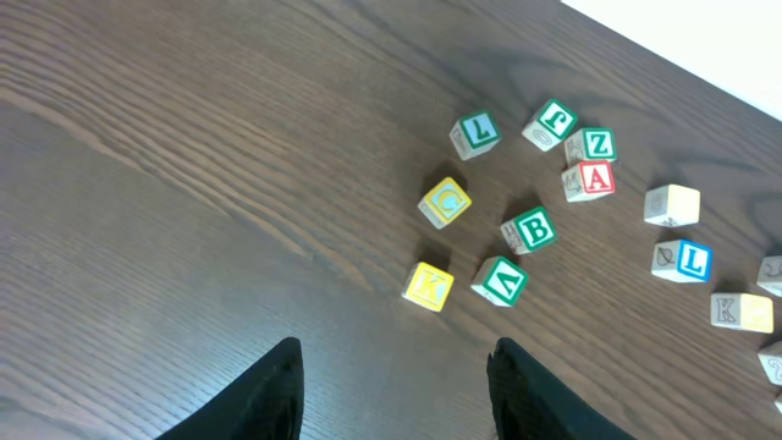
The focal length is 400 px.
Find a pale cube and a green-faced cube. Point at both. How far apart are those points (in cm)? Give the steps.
Pale cube: at (672, 203), depth ≈ 34.9 cm
Green-faced cube: at (546, 130), depth ≈ 34.9 cm
Difference across the image ≈ 13.0 cm
Depth difference = 34.9 - 34.9 = 0.0 cm
Total distance = √(difference across the image² + depth difference²) = √(13.0² + 0.0²) = 13.0 cm
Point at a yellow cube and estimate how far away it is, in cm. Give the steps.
Pixel: (430, 281)
Edge pixels: (408, 277), (447, 295)
Span in the image = √((447 - 408)² + (295 - 277)²) = 43 px
True span ≈ 3.3 cm
Distance = focal length · true span / span in the image = 400 · 3.3 / 43 = 30.7 cm
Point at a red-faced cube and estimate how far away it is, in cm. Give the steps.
Pixel: (588, 179)
Edge pixels: (584, 163), (592, 199)
Span in the image = √((592 - 584)² + (199 - 163)²) = 37 px
True span ≈ 3.2 cm
Distance = focal length · true span / span in the image = 400 · 3.2 / 37 = 34.6 cm
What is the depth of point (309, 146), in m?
0.349
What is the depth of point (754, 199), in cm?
39.5
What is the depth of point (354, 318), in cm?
32.8
